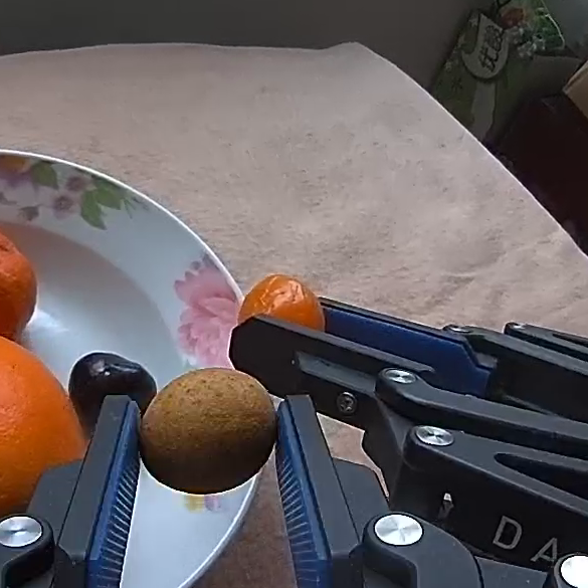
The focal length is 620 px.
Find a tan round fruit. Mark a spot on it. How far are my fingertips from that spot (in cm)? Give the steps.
Where the fingertips would meet: at (207, 416), depth ≈ 13.1 cm
Tan round fruit: at (211, 423), depth ≈ 10.9 cm
Ahead = object depth - fingertip depth = 10.9 - 13.1 = -2.2 cm
Right of the fingertips ≈ 0.1 cm
Down from the fingertips ≈ -0.4 cm
Total distance = √(ahead² + right² + down²) = √((-2.2)² + 0.1² + (-0.4)²) = 2.2 cm
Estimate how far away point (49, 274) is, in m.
0.218
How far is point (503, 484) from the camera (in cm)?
8.1
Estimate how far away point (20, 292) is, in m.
0.187
